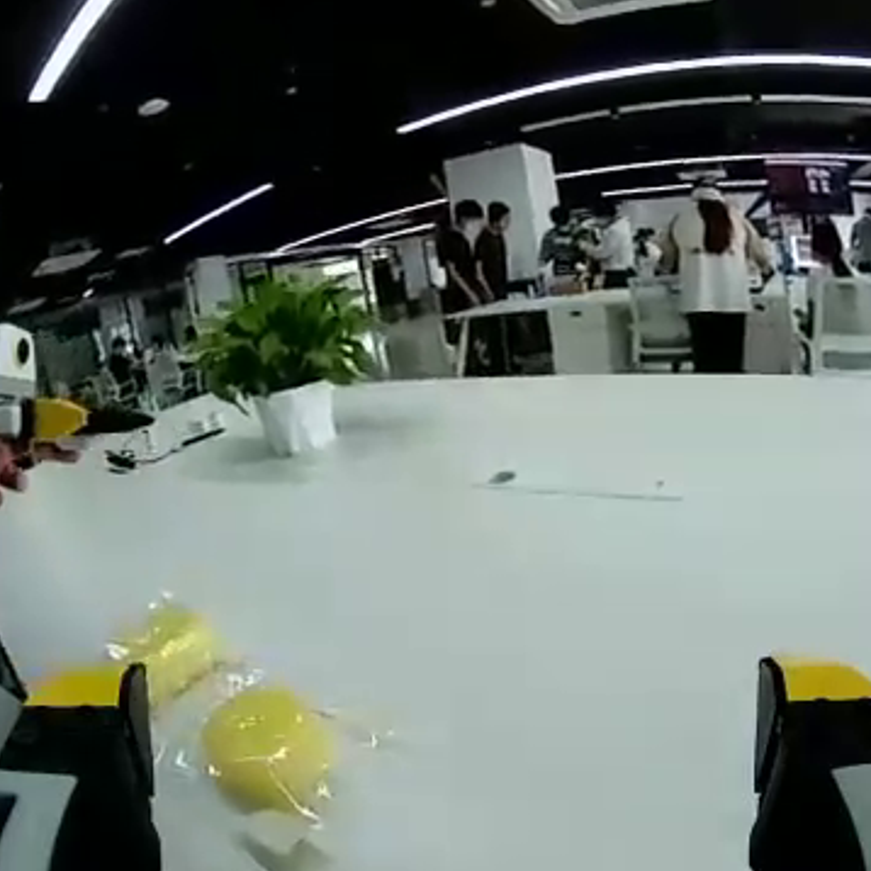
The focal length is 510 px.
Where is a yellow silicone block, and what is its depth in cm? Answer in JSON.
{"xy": [268, 745], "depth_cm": 25.6}
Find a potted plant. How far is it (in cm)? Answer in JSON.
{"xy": [290, 341], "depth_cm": 85.3}
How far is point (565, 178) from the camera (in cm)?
609.2
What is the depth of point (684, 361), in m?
3.113
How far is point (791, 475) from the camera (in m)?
0.533
